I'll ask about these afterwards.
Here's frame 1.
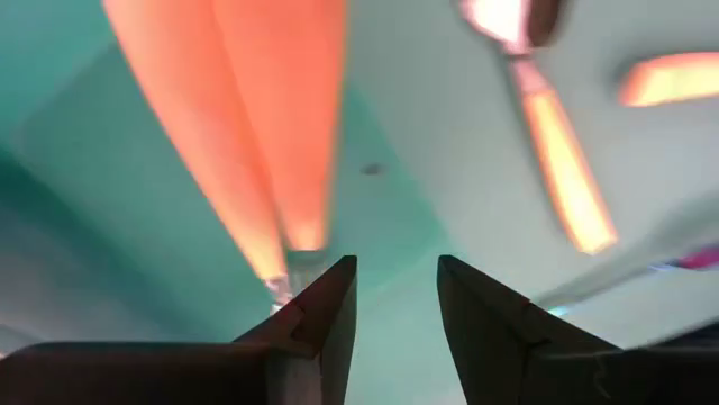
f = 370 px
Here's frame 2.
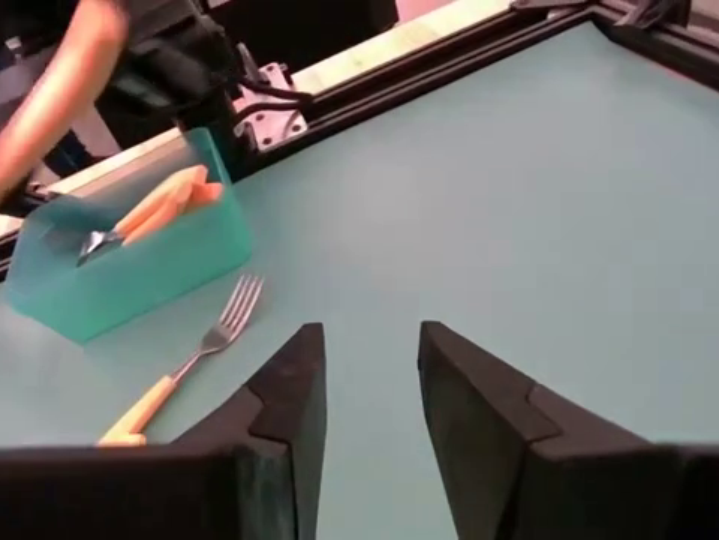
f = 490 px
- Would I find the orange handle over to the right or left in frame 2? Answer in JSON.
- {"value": "left"}
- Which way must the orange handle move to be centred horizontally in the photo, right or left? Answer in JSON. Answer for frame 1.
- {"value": "left"}
